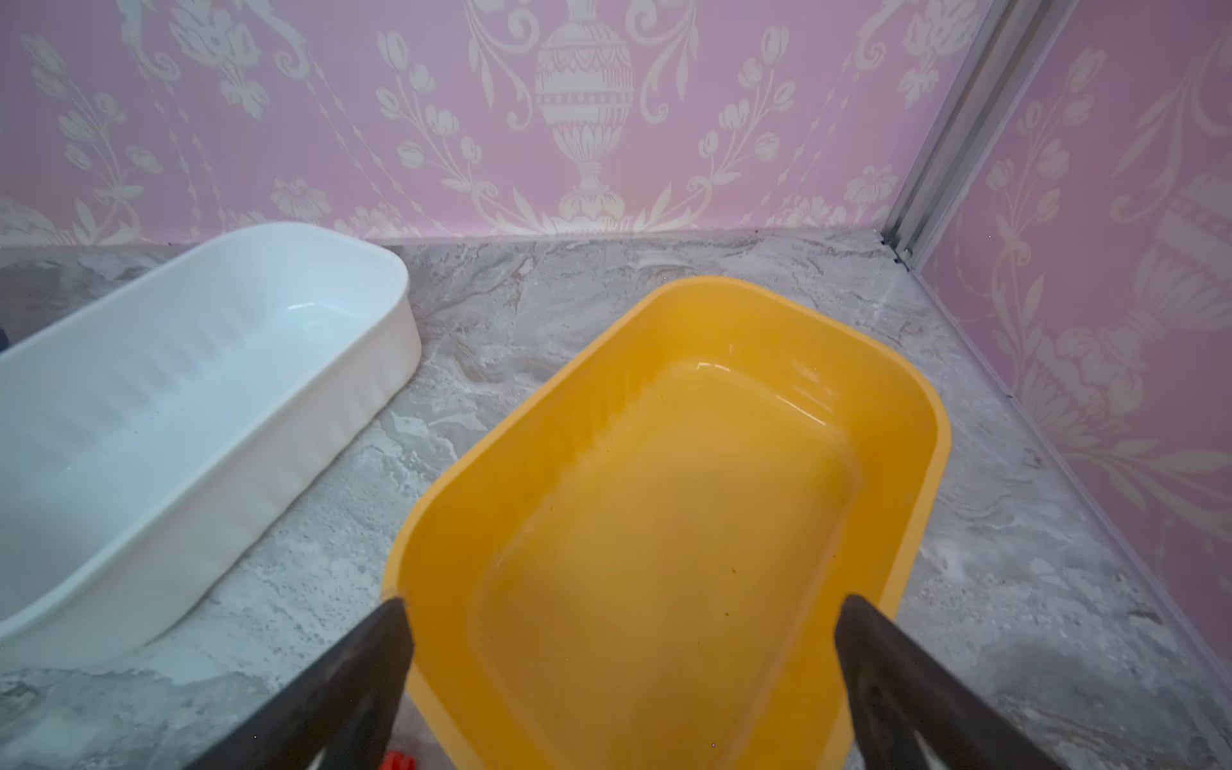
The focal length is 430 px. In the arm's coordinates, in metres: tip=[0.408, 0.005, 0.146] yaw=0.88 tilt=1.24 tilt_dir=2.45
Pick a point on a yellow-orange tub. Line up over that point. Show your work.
Yellow-orange tub: pixel (626, 565)
Going straight down, the gripper lands at: (619, 719)
Gap right in the picture ≈ 0.004 m
Gap up in the picture ≈ 0.058 m
Picture right, in the arm's axes = (cos(yaw), sin(yaw)) = (cos(0.88), sin(0.88)) = (0.637, 0.771)
Picture up, in the arm's axes = (-sin(yaw), cos(yaw)) = (-0.771, 0.637)
Move = gap right * picture right + gap up * picture up = 0.004 * (0.637, 0.771) + 0.058 * (-0.771, 0.637) = (-0.042, 0.040) m
New position = tip + move = (0.408, 0.005) + (-0.042, 0.040) = (0.366, 0.045) m
Length of the move = sqrt((-0.042)^2 + 0.040^2) = 0.058 m
Lined up to begin with (within 0.02 m)? 0.058 >= 0.02, so no
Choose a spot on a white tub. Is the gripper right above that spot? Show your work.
White tub: pixel (190, 396)
Going straight down, the gripper lands at: (619, 719)
Gap right in the picture ≈ -0.287 m
Gap up in the picture ≈ 0.167 m
Picture right, in the arm's axes = (cos(yaw), sin(yaw)) = (cos(0.88), sin(0.88)) = (0.637, 0.771)
Picture up, in the arm's axes = (-sin(yaw), cos(yaw)) = (-0.771, 0.637)
Move = gap right * picture right + gap up * picture up = -0.287 * (0.637, 0.771) + 0.167 * (-0.771, 0.637) = (-0.312, -0.115) m
New position = tip + move = (0.408, 0.005) + (-0.312, -0.115) = (0.096, -0.110) m
Length of the move = sqrt((-0.312)^2 + (-0.115)^2) = 0.333 m
Lined up (within 0.02 m)? 0.333 >= 0.02, so no
